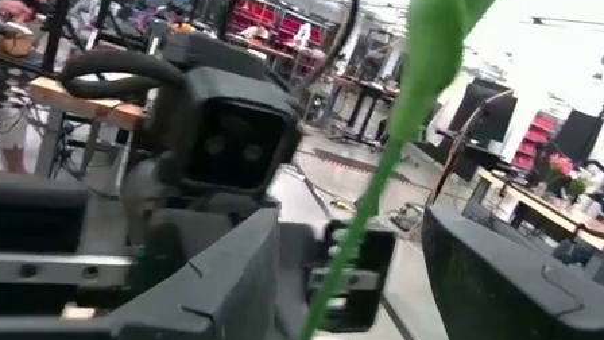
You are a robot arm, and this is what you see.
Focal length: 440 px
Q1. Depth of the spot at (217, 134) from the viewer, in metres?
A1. 0.198 metres from the camera.

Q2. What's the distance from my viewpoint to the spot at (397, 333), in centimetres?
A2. Estimated at 244.2 centimetres.

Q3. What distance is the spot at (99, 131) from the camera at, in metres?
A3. The depth is 2.768 metres.

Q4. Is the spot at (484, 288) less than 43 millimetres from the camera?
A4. nope

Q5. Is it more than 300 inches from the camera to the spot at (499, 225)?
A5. nope

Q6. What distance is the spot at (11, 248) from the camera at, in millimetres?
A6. The depth is 153 millimetres.

